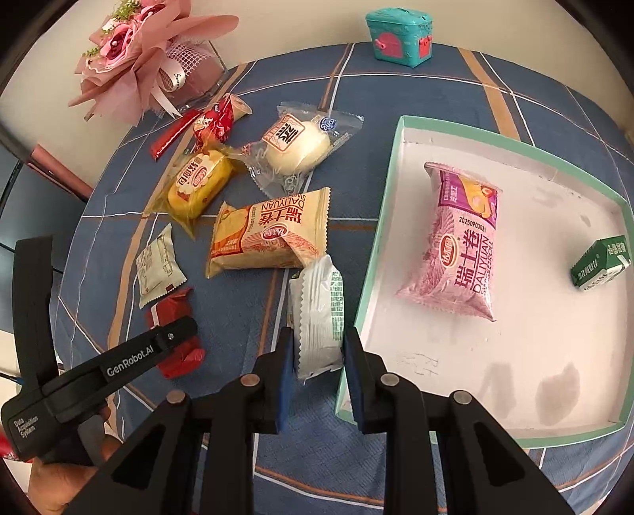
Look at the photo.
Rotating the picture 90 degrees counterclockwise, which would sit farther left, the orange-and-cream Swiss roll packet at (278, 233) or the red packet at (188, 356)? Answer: the orange-and-cream Swiss roll packet
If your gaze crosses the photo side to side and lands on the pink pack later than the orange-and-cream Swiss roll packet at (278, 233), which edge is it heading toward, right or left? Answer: right
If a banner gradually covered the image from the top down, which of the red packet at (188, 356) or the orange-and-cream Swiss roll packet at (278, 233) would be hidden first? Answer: the orange-and-cream Swiss roll packet
